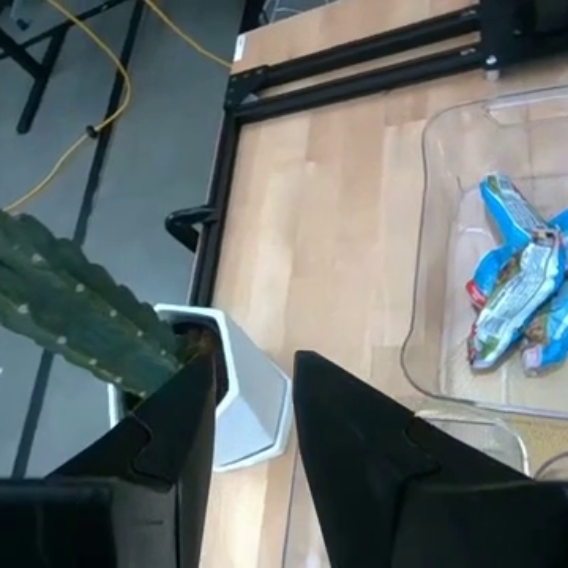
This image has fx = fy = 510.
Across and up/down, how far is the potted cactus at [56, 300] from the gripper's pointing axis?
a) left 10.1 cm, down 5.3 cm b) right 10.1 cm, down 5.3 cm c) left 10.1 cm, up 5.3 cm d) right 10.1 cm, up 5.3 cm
a
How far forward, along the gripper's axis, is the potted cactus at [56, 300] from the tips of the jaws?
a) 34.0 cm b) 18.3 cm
b
